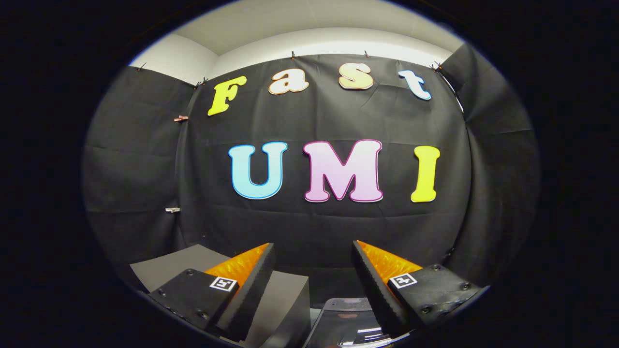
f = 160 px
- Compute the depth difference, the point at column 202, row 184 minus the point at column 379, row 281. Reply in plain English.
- Relative to the camera, the point at column 202, row 184 is deeper than the point at column 379, row 281 by 28.9 inches.
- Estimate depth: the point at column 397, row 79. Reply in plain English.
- The point at column 397, row 79 is at a depth of 24.6 inches.
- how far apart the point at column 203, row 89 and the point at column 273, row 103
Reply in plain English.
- Between the point at column 203, row 89 and the point at column 273, row 103, the distance is 28.1 inches.
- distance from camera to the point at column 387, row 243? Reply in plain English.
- The distance from the camera to the point at column 387, row 243 is 27.1 inches.
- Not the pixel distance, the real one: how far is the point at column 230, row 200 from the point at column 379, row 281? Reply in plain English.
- As the crow flies, the point at column 230, row 200 to the point at column 379, row 281 is 34.3 inches.
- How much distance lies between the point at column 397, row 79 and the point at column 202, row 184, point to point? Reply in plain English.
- The distance of the point at column 397, row 79 from the point at column 202, row 184 is about 53.9 inches.
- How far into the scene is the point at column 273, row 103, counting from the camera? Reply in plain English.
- The point at column 273, row 103 is at a depth of 28.9 inches.
